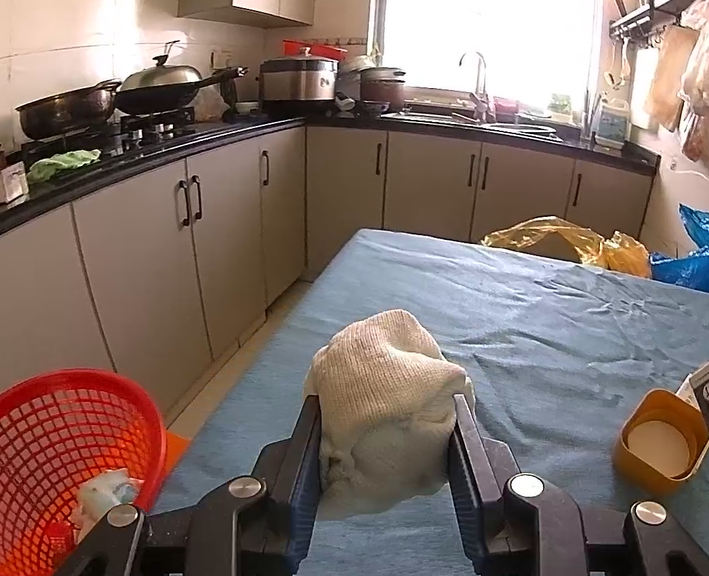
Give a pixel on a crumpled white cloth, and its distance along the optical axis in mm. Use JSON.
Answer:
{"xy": [382, 391], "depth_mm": 98}

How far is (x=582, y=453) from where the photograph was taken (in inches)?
9.67

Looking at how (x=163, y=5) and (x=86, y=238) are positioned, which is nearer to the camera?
(x=86, y=238)

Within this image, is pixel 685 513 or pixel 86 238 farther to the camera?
pixel 86 238

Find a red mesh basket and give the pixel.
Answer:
(43, 465)

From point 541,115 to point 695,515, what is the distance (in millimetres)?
2019

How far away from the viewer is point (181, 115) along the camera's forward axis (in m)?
1.230

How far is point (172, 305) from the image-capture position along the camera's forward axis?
109.2 centimetres

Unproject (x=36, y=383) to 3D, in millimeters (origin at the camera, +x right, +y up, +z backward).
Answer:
(-279, -80, -278)

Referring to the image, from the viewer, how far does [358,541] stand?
19.5 centimetres

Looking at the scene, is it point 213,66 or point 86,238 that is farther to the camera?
point 213,66

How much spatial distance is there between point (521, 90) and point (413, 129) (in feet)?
2.511

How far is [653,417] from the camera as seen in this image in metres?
0.238

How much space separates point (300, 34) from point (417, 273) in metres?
2.052

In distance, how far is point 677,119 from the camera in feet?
3.094

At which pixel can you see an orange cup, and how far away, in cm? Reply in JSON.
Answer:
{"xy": [660, 448], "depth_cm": 21.9}

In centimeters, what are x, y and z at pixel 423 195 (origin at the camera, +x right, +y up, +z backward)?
(27.4, 37.1, -162.1)

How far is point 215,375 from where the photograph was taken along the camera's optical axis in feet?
4.446

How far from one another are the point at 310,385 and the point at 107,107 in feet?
3.642

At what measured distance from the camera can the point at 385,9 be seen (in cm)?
185.8
